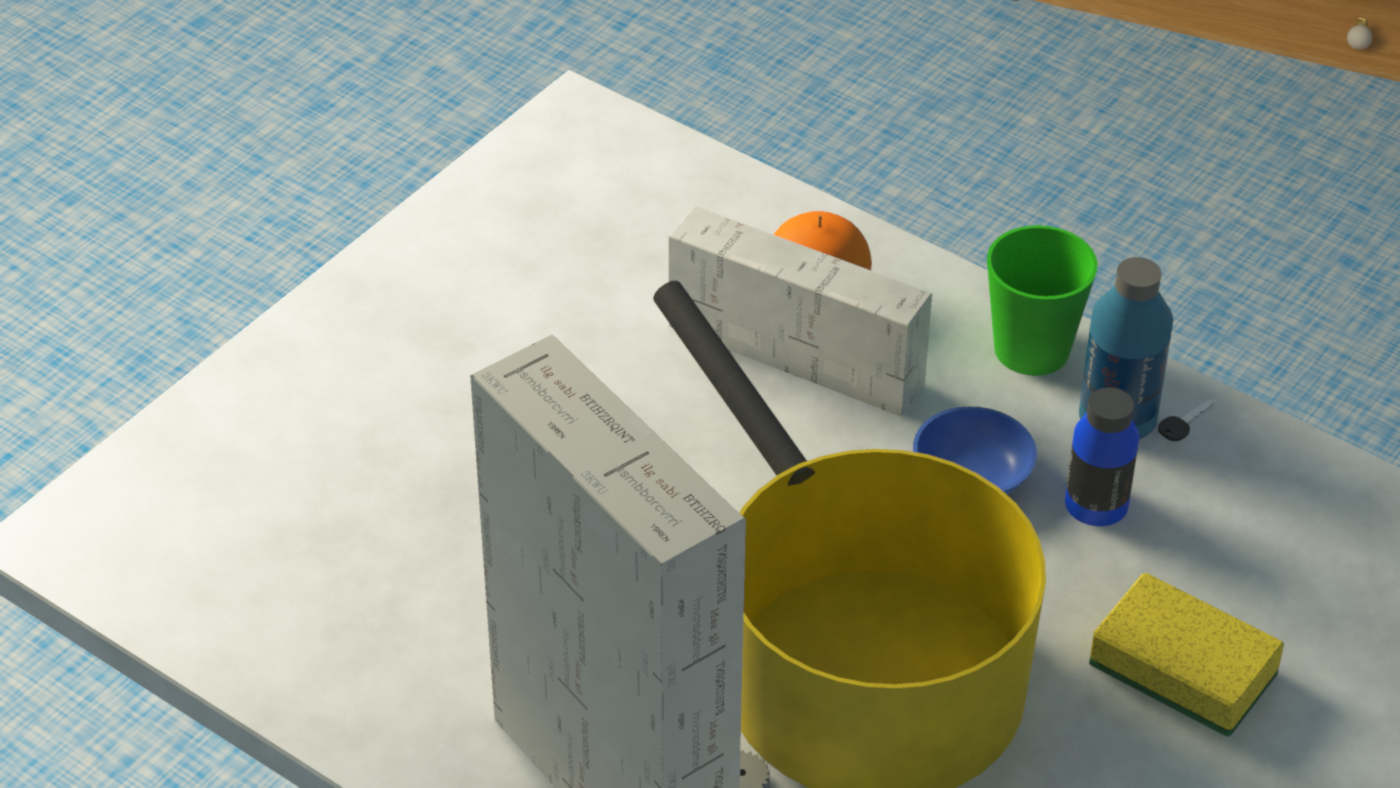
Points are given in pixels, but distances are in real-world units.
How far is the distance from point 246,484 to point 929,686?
53.8 cm

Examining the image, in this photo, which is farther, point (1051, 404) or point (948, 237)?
point (948, 237)

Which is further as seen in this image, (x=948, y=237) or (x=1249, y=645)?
(x=948, y=237)

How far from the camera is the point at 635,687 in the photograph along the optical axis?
5.422ft

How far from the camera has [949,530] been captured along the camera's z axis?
1912 millimetres

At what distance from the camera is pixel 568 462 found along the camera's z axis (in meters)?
1.604

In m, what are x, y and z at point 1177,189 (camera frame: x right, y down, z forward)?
(0.548, -0.235, 3.355)

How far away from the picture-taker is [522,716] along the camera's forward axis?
1.824 m

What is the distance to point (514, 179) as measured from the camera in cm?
225.1

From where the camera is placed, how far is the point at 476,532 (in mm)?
1987

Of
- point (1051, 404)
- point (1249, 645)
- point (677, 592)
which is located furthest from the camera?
point (1051, 404)

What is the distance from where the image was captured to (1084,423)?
6.408ft

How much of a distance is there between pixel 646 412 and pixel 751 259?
13.2cm

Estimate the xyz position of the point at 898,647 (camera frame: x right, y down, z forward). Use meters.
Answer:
(0.130, 0.166, 1.911)

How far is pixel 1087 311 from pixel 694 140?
1022 mm

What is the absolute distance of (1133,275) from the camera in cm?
197.3

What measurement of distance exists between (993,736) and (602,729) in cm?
26.1
